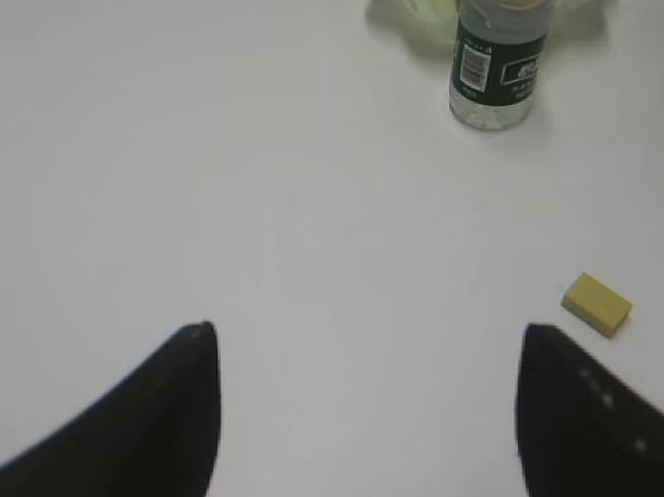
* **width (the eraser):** 22 millimetres.
